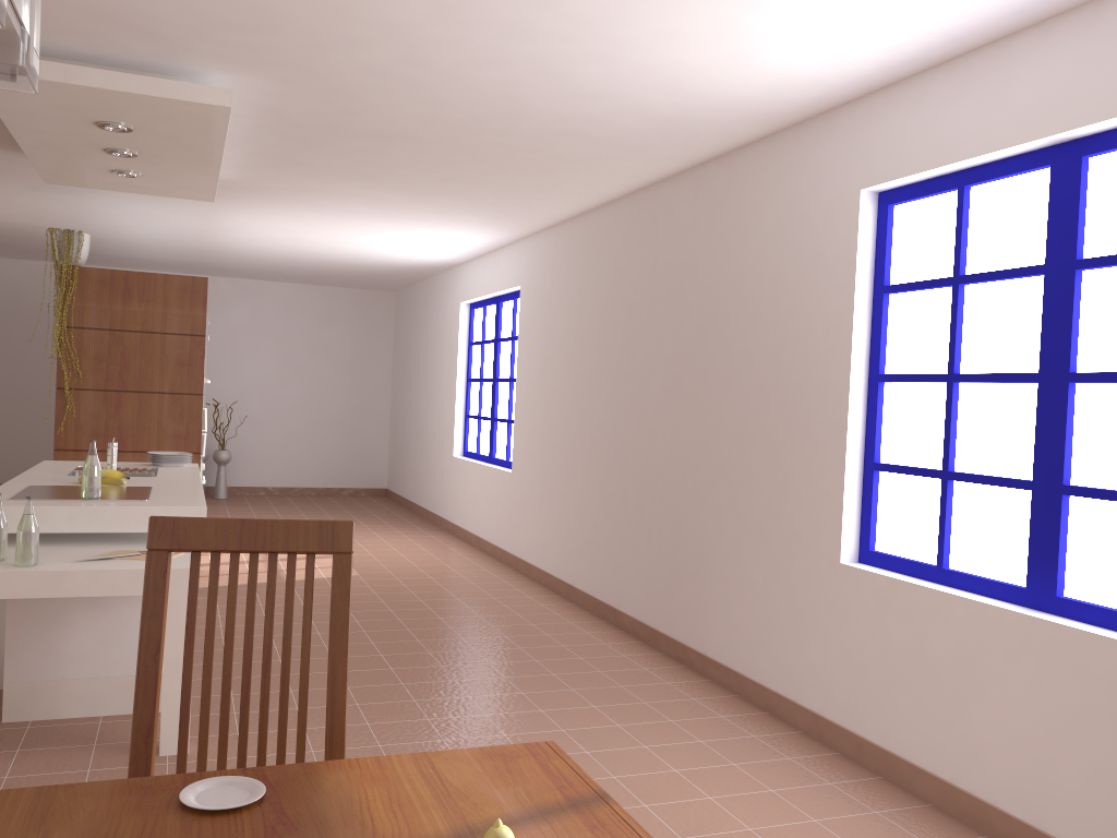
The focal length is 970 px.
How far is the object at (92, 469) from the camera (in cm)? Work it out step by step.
Edges: (91, 440), (91, 499)
Physical size ≈ 23.6 cm
Apparent size = 499 - 440 = 59 px
Distance from the camera = focal length * physical size / apparent size = 970 * 23.6 / 59 = 388.0 cm
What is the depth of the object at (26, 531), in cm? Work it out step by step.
Edges: (29, 496), (25, 566)
Physical size ≈ 23.5 cm
Apparent size = sqrt((29 - 25)^2 + (566 - 496)^2) = 70 px
Distance from the camera = focal length * physical size / apparent size = 970 * 23.5 / 70 = 325.6 cm
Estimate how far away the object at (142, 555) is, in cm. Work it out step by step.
Edges: (91, 557), (183, 554)
Physical size ≈ 33.3 cm
Apparent size = sqrt((183 - 91)^2 + (557 - 554)^2) = 92 px
Distance from the camera = focal length * physical size / apparent size = 970 * 33.3 / 92 = 351.1 cm
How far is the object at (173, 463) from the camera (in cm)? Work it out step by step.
Edges: (149, 463), (192, 463)
Physical size ≈ 24.8 cm
Apparent size = 192 - 149 = 43 px
Distance from the camera = focal length * physical size / apparent size = 970 * 24.8 / 43 = 559.4 cm
